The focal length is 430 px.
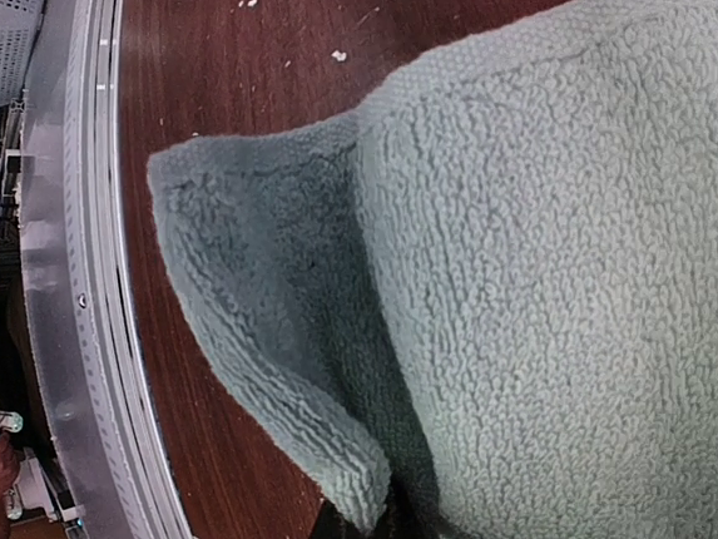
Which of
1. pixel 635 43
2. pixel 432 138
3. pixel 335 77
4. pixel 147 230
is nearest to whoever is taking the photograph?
pixel 635 43

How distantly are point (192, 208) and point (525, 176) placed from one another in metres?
0.057

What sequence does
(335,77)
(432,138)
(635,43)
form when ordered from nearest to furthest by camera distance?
(635,43) → (432,138) → (335,77)

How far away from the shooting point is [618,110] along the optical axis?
5.2 cm

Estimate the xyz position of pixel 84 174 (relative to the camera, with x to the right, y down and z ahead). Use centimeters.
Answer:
(-18.1, -6.2, 23.5)

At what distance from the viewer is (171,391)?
0.567 feet

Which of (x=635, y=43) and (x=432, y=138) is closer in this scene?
(x=635, y=43)

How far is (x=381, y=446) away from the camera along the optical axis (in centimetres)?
8.2

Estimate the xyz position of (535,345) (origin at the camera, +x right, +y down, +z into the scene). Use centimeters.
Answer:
(2.8, 1.2, 6.3)

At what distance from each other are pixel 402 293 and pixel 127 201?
0.173 meters

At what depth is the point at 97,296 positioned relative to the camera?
0.231 meters

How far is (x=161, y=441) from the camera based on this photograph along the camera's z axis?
0.190 metres

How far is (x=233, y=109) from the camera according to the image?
126 mm

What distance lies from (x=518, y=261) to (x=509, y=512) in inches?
1.85

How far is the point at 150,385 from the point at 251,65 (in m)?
0.156

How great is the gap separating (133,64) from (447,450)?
226 mm

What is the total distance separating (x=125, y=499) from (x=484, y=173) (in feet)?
1.086

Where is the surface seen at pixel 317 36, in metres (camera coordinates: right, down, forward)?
(-0.011, -0.061, 0.100)

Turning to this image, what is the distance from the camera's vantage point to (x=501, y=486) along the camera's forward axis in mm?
67

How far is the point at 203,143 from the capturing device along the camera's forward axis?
73 millimetres

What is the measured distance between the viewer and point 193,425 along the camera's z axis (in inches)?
6.39

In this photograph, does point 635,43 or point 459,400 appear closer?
point 635,43

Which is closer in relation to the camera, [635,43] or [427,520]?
[635,43]
